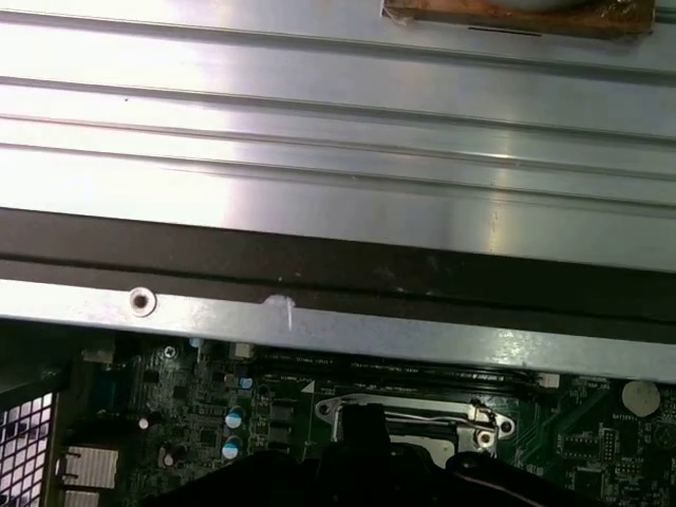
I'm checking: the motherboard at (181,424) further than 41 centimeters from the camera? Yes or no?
no
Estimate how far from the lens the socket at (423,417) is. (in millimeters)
That's 213 millimeters.
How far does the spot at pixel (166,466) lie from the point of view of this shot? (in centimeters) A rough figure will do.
The depth is 21 centimeters.
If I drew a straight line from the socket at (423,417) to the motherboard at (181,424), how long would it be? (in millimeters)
My estimate is 125 millimeters.
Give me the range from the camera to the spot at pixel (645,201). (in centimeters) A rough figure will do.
25 centimeters.
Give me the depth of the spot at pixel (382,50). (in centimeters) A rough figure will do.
Roughly 25 centimeters from the viewpoint.
